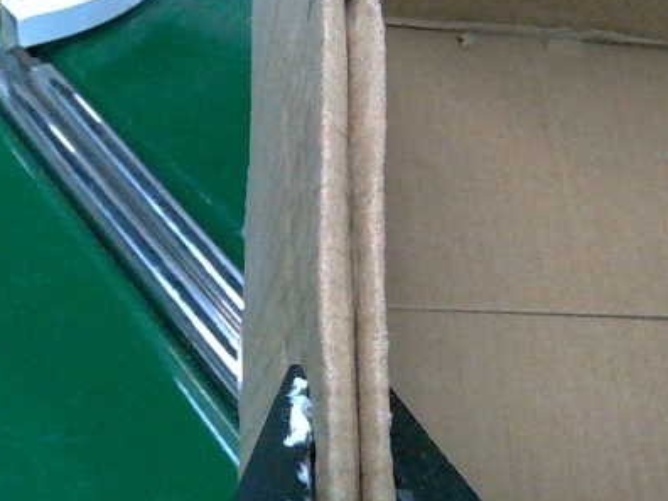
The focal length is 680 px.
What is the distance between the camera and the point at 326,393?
0.077 m.
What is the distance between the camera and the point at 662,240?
0.325 m.
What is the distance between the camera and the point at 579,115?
0.346 m.
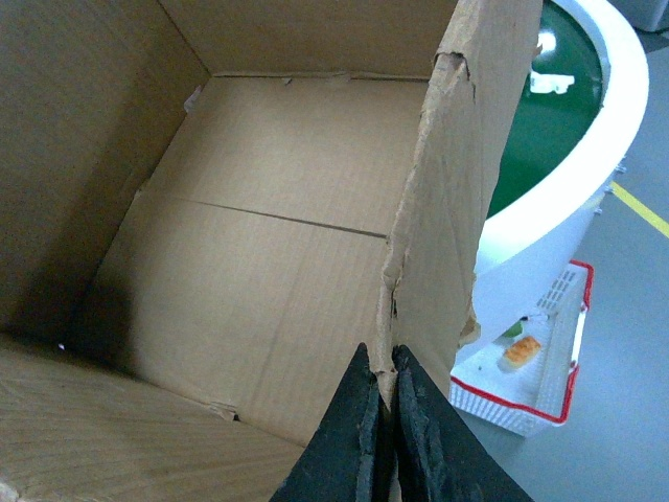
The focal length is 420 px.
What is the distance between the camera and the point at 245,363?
0.282 m.
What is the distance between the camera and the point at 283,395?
0.267 m.
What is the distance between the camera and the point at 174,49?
0.372 m.
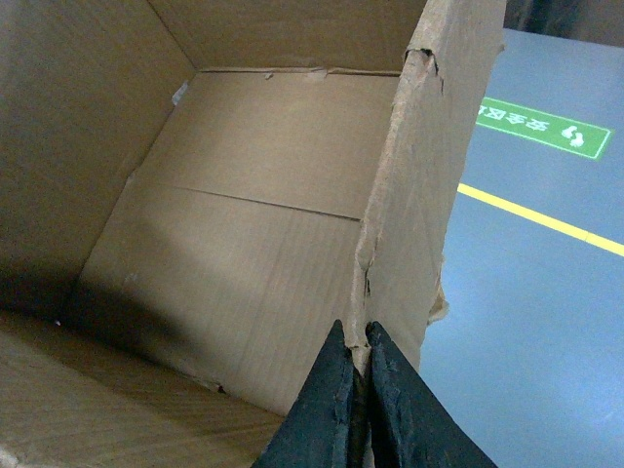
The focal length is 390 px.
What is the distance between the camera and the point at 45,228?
0.314 m.
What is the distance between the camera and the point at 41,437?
0.118 m.
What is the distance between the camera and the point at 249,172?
0.341 m.
